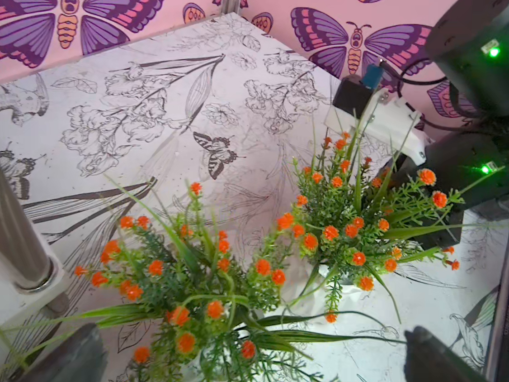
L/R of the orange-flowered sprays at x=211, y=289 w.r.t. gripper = Left.
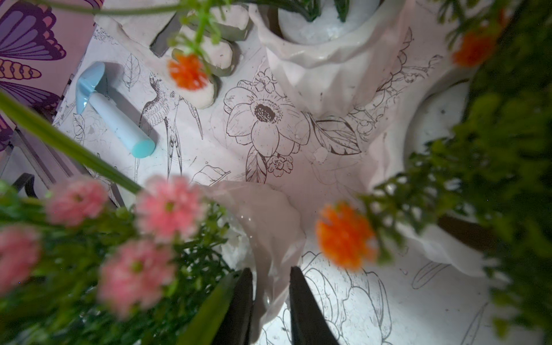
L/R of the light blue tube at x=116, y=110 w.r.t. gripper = Left.
